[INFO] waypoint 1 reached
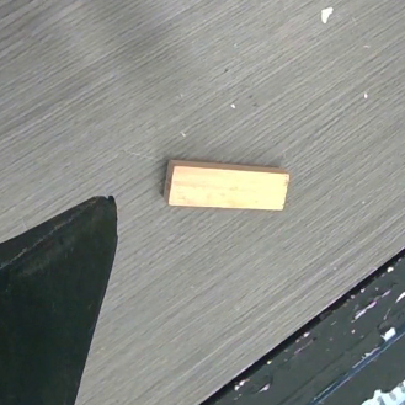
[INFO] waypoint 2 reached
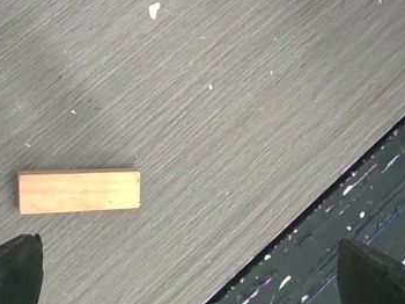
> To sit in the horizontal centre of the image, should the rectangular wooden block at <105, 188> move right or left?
right
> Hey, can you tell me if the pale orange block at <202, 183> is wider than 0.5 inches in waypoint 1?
yes
